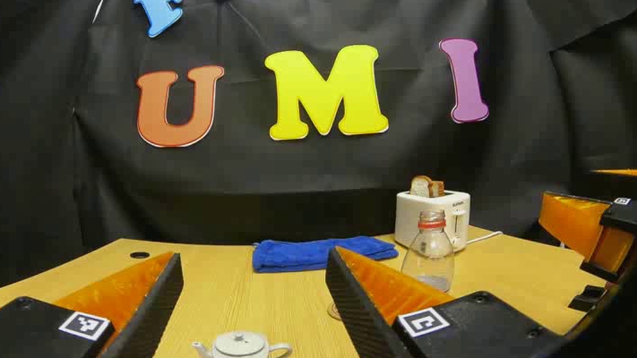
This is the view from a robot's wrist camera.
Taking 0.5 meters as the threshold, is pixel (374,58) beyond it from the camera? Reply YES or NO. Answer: YES
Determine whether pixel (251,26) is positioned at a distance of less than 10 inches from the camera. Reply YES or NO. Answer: NO
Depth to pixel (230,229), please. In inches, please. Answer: about 31.0 inches
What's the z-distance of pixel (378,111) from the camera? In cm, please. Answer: about 77.1 centimeters
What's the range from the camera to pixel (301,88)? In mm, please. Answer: about 766 millimeters
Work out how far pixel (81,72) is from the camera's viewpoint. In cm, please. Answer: about 68.6 centimeters
